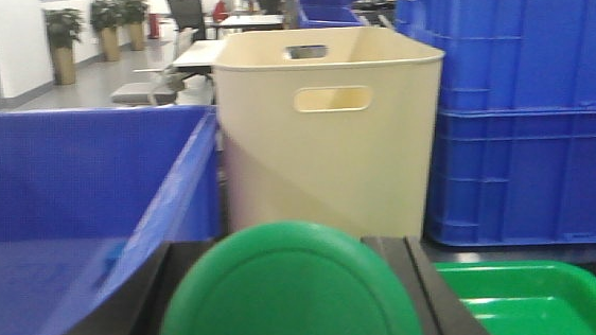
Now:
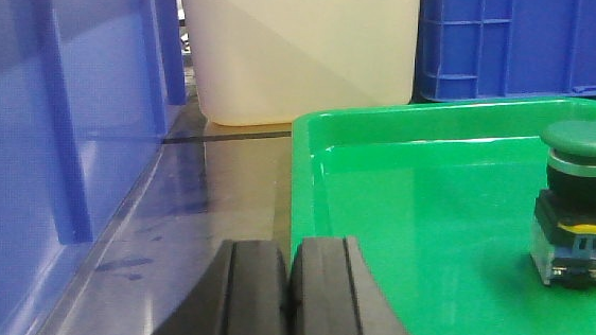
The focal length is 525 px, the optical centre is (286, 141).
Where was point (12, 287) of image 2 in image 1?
out of view
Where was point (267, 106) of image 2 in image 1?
hidden
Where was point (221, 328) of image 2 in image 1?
on the gripper
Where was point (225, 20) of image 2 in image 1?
[262, 181]
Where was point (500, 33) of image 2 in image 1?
[499, 190]
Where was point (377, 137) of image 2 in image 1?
hidden
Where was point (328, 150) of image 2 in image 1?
hidden
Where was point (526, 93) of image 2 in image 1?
[521, 239]
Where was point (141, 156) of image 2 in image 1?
hidden
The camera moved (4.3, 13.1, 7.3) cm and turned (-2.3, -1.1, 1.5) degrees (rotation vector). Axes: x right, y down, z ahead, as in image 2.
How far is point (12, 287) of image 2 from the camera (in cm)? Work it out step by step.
In image 1: out of view, so can't triangulate
Depth ≈ 22.8 cm
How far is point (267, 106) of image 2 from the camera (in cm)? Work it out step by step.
In image 1: hidden, so can't triangulate
Depth ≈ 51.8 cm
